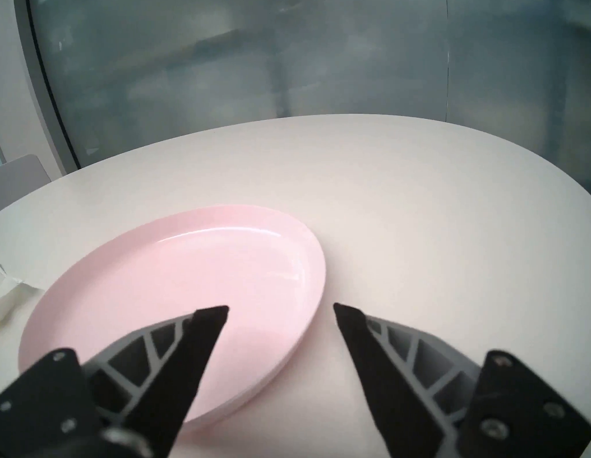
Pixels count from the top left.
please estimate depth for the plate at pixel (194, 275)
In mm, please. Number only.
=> 191
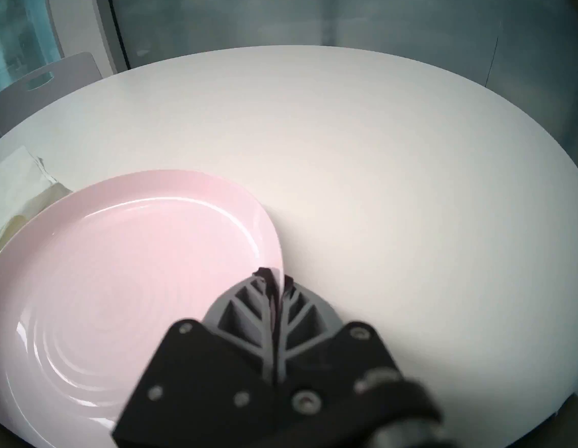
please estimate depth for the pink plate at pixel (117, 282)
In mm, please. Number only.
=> 137
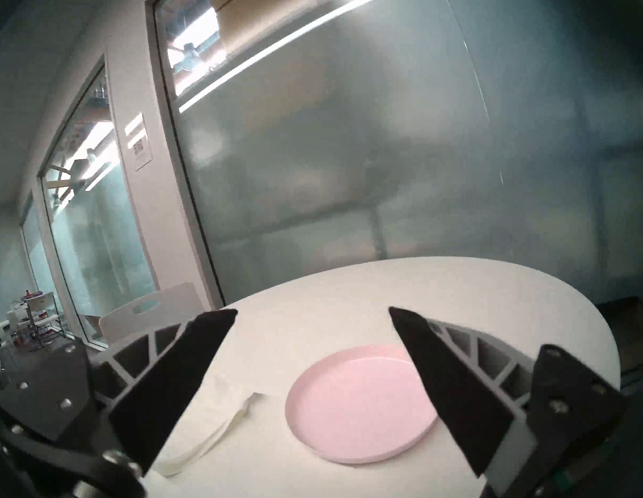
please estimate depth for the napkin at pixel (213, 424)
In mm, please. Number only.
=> 306
